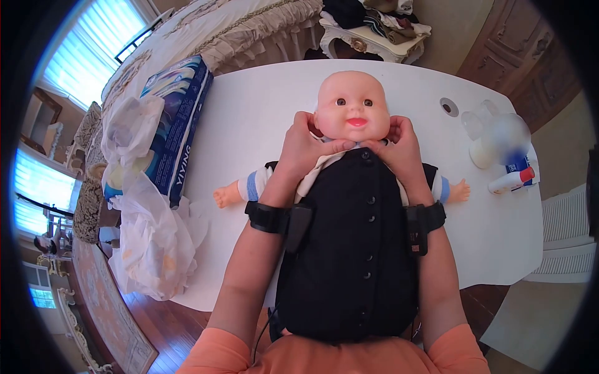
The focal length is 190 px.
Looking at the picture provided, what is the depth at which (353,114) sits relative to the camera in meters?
0.217

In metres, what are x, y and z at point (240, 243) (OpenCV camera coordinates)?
(-0.098, 0.071, 0.255)

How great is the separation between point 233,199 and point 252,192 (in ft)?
0.187

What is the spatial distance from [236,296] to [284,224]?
12.2 cm

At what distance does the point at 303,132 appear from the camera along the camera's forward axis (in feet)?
0.857

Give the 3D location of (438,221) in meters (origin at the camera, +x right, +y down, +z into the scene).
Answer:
(0.187, 0.040, 0.228)

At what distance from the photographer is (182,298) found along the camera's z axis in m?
0.290

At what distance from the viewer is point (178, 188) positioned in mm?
308

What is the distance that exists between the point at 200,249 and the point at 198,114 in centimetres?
28.9

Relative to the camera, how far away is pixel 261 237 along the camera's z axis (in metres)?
0.248

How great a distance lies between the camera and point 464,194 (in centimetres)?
27.6

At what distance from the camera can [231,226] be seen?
1.073 ft

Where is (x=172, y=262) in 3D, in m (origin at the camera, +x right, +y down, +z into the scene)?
(-0.221, 0.112, 0.239)

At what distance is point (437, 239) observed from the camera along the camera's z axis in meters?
0.222

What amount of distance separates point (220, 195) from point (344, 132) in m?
0.226

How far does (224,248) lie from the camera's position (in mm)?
319
